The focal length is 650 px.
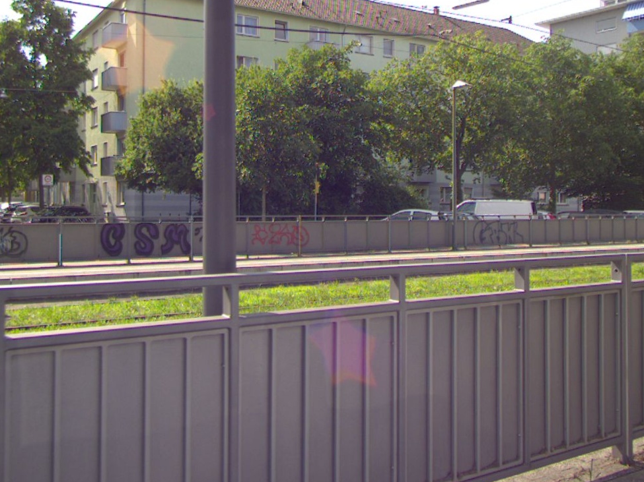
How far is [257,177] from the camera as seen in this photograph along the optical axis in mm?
23269

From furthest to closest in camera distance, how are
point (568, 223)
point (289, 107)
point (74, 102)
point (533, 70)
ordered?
point (74, 102), point (533, 70), point (289, 107), point (568, 223)

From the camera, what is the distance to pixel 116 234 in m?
13.3

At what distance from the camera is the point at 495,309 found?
9341mm

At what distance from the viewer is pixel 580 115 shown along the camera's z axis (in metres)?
38.9

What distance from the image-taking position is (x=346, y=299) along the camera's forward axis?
993 cm

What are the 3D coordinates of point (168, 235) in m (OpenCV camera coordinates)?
(-3.39, -0.11, 14.03)

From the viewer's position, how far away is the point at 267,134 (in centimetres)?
2386

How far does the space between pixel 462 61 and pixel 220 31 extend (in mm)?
34917

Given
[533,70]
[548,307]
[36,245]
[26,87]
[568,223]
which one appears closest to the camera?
[548,307]

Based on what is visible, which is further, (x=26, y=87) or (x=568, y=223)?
(x=26, y=87)

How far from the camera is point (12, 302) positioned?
951 centimetres

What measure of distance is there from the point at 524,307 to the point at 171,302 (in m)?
4.98

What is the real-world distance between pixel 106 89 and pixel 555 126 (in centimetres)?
2885

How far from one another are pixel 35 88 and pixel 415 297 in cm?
3495

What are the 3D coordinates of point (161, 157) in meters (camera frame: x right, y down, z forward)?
(-7.17, -3.53, 28.29)

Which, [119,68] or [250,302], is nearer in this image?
[250,302]

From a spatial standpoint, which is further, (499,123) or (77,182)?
(77,182)

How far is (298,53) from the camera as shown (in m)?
30.4

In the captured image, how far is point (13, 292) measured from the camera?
32.6 feet

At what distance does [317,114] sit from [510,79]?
35.0 feet

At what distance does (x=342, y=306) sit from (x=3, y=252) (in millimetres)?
6951

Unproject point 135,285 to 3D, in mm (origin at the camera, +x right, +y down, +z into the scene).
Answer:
(-3237, 748, 11100)
